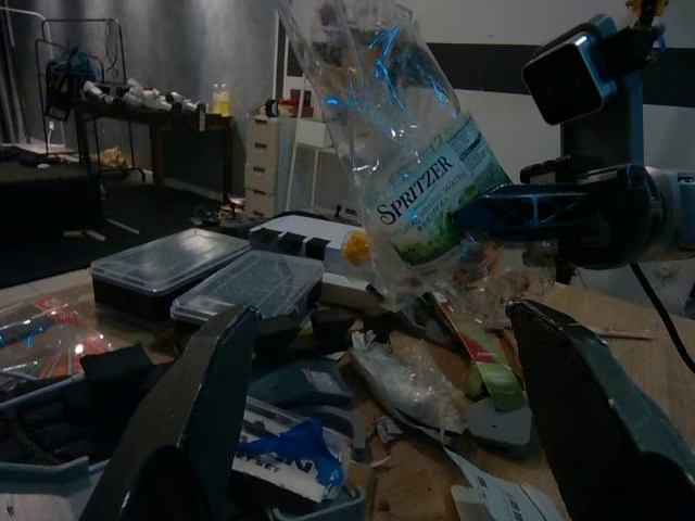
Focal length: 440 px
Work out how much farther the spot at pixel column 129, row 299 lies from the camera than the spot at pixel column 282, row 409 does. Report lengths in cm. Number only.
13.1
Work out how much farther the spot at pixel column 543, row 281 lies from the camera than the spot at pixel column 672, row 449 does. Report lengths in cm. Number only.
19.4
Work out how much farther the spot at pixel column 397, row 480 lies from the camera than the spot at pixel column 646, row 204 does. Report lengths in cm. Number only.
4.8
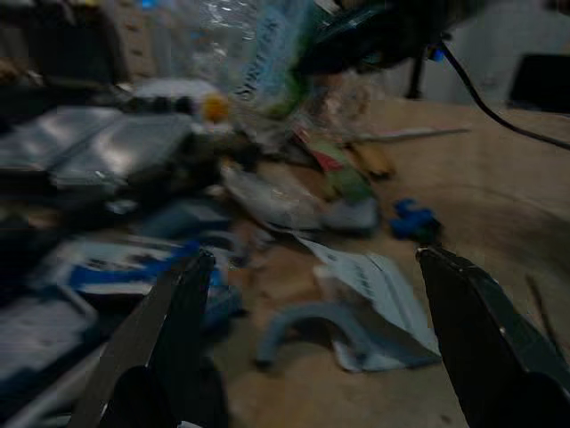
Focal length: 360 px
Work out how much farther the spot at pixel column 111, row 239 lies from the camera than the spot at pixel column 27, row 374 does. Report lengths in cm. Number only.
10.9
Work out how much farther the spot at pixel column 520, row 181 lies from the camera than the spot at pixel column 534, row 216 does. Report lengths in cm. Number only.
5.0
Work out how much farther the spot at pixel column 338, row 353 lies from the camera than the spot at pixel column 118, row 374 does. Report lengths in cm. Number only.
13.7
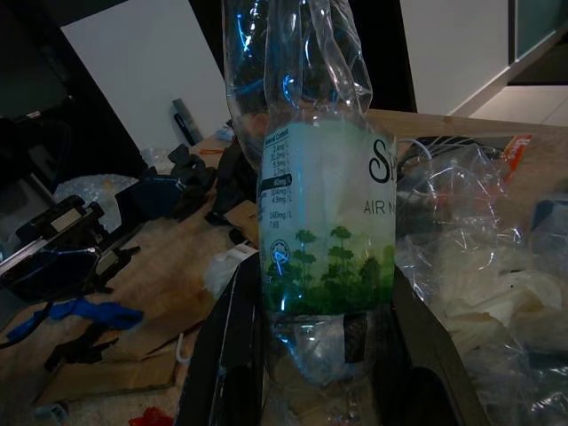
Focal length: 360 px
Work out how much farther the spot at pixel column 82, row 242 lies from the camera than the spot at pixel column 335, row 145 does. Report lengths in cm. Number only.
20.7
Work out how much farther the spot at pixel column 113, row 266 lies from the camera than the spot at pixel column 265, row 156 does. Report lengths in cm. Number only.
23.2
